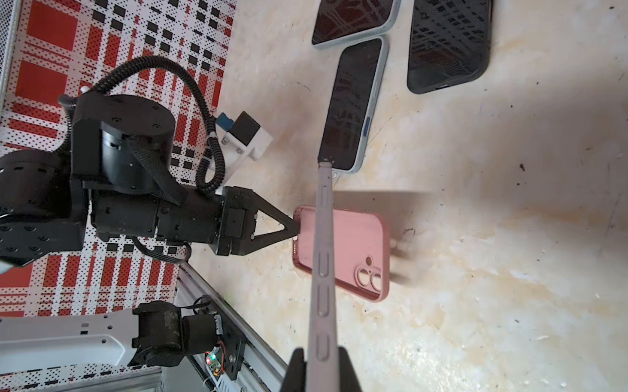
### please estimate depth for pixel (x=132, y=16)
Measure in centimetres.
68

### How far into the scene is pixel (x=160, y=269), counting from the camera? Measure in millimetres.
764

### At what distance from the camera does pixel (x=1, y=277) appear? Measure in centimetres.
58

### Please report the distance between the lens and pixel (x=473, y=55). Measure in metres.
0.25

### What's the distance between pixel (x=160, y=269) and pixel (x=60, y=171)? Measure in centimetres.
58

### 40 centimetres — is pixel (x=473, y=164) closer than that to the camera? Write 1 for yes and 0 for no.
1

